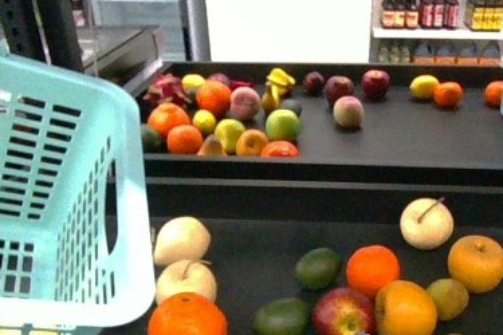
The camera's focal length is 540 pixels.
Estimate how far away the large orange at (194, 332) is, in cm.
64.9
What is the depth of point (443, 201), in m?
0.95
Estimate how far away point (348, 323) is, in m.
0.68
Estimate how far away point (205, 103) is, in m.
1.37
